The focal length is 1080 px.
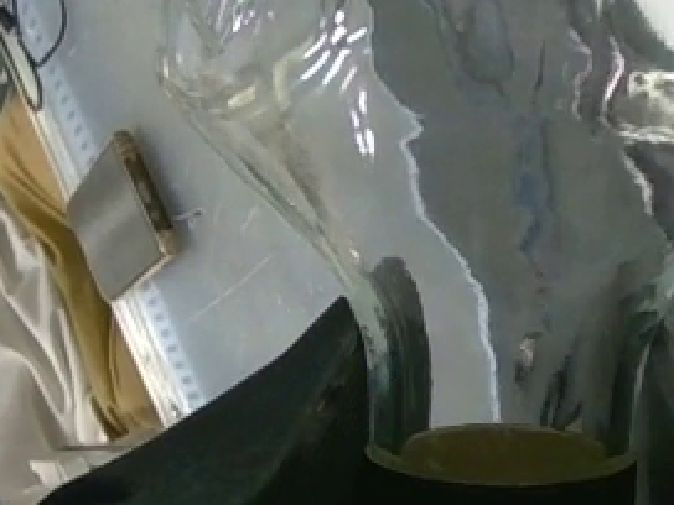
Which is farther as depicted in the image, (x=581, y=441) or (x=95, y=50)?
(x=95, y=50)

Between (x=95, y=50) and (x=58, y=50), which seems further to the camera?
(x=58, y=50)

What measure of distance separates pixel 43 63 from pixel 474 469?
2.238 ft

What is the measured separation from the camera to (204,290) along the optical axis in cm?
64.0

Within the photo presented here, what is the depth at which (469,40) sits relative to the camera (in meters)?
0.095

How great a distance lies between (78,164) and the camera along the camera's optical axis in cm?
75.8

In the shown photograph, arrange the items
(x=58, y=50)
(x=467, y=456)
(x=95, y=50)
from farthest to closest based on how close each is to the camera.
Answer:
(x=58, y=50) → (x=95, y=50) → (x=467, y=456)

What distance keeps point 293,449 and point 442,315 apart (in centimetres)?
2.2

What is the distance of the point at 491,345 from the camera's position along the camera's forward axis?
0.103 m

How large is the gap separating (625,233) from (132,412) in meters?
1.045

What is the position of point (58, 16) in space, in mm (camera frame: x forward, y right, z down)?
(682, -168, -146)

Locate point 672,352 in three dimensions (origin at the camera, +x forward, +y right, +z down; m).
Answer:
(0.107, 0.034, 0.010)

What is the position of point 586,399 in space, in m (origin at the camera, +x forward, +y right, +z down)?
(0.104, 0.025, 0.015)

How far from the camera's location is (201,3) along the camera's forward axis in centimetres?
11.2

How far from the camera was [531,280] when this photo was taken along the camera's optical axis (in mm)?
101

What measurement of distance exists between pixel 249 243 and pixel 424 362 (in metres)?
0.457

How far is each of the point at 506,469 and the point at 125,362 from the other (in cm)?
103.1

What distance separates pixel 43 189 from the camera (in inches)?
43.81

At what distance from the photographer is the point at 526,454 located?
0.103 metres

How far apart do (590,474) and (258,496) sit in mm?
40

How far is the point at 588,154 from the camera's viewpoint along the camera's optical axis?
96mm

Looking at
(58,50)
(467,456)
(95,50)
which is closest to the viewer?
(467,456)

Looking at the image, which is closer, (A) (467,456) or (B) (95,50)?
(A) (467,456)
